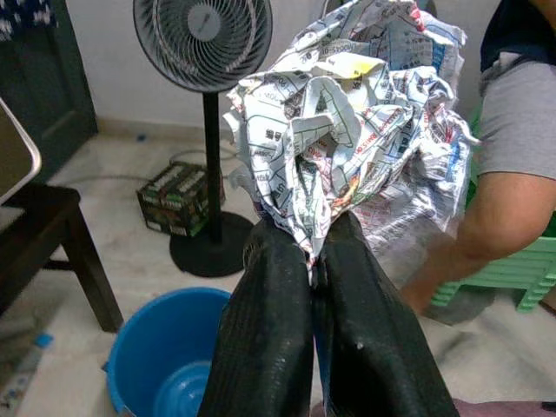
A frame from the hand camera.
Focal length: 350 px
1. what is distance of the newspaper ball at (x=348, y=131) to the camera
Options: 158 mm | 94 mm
94 mm
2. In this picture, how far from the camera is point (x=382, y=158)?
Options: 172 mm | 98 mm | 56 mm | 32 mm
98 mm
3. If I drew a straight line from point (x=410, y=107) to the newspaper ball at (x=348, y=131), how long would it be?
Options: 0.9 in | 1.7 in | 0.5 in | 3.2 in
0.9 in
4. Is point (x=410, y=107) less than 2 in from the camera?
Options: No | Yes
No
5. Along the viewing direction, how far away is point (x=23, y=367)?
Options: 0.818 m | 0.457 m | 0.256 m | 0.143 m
0.818 m
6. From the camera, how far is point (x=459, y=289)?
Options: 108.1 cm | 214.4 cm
108.1 cm
